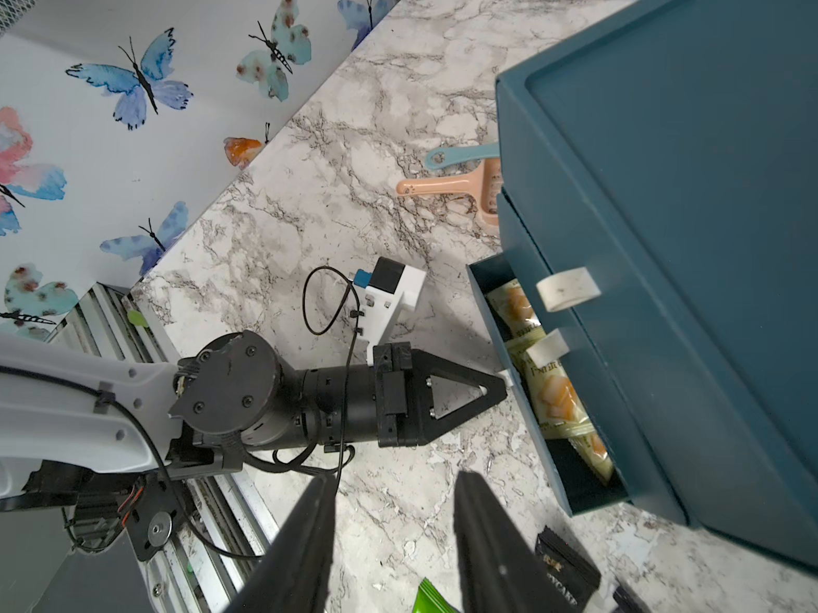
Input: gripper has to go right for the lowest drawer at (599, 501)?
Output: Yes
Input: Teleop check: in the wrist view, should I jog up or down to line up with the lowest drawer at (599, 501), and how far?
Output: The lowest drawer at (599, 501) is 13 centimetres down.
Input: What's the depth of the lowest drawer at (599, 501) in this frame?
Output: It's 23 centimetres away.
